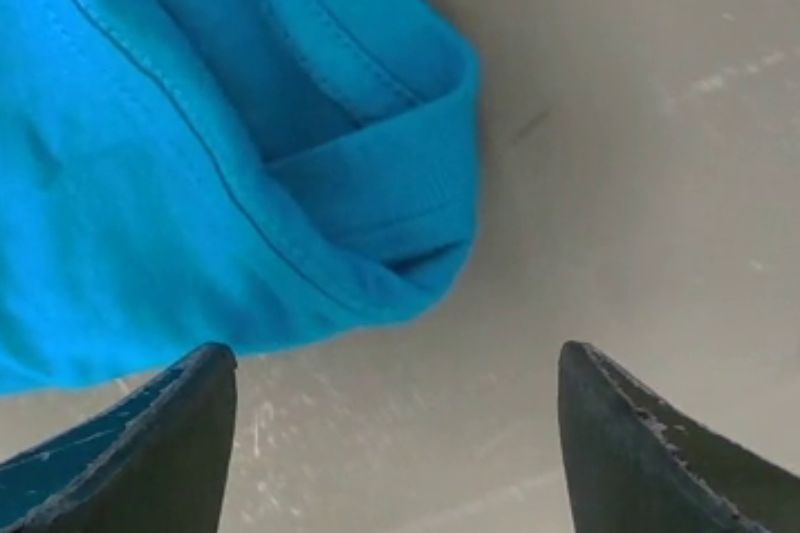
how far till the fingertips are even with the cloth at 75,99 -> 30 millimetres
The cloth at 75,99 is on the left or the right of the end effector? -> Left
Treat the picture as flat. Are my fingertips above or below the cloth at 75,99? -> Below
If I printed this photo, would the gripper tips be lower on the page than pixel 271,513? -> No
